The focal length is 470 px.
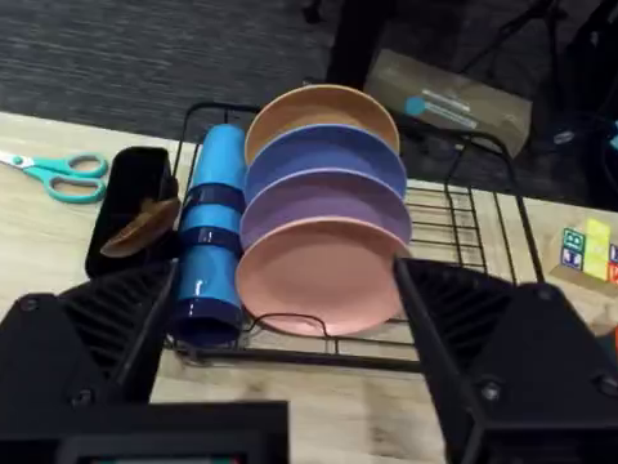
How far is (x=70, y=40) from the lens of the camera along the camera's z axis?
2.013 m

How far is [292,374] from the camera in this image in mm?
516

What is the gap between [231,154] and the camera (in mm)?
549

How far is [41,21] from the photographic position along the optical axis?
2.044 m

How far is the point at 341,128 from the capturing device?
469 mm

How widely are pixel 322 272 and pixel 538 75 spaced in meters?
2.325

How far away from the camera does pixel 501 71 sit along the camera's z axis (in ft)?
7.648

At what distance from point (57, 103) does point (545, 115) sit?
212.2cm

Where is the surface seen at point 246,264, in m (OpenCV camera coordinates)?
(-0.060, 0.031, 0.446)

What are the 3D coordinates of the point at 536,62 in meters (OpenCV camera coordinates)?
(1.133, -0.849, 2.412)

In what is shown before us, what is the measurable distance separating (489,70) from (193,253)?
2246mm

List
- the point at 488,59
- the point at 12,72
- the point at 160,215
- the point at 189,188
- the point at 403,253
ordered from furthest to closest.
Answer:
1. the point at 488,59
2. the point at 12,72
3. the point at 189,188
4. the point at 403,253
5. the point at 160,215

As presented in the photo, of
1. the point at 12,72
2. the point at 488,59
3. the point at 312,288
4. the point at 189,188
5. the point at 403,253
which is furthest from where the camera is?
the point at 488,59

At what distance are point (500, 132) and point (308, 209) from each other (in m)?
1.736

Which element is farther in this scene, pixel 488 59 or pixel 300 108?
pixel 488 59

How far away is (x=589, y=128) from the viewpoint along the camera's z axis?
2.158 metres

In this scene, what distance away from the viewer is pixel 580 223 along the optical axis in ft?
2.290

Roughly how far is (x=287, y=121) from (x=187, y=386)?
0.308 meters

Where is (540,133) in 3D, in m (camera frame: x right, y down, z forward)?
(1.021, -0.438, 2.145)

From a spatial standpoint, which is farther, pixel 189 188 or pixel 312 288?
pixel 189 188

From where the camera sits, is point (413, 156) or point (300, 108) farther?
point (413, 156)

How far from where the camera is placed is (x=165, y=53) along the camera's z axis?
2062 millimetres

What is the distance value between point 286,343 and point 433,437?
0.182 m
